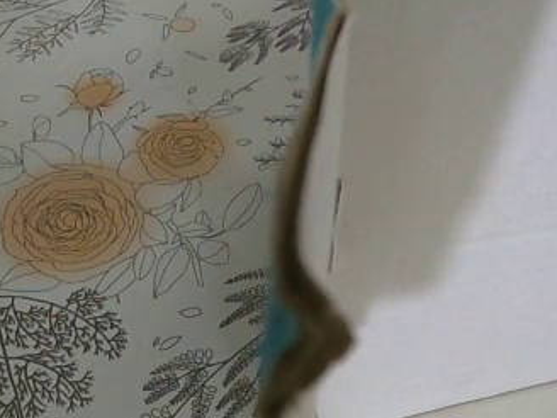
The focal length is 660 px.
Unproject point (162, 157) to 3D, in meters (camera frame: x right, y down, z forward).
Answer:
(-0.036, -0.016, 0.208)

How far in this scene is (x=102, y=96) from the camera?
0.224 meters

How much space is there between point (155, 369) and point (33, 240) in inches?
2.10

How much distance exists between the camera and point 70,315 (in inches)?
6.68

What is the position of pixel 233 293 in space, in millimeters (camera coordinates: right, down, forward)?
(-12, 23, 178)

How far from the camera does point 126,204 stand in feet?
0.639

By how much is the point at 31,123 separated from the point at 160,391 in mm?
103

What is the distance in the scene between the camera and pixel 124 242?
186mm

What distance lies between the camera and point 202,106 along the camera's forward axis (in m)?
0.225

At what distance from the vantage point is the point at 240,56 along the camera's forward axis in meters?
0.244

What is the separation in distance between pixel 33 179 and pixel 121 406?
7.9cm

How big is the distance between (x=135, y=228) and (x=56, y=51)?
86mm

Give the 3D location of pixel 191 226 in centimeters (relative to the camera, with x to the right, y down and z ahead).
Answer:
(-2.5, 0.5, 19.2)

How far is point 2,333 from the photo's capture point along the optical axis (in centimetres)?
16.5

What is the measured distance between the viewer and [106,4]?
0.258 metres

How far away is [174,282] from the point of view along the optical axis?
7.04 inches

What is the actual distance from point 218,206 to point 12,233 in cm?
5.8
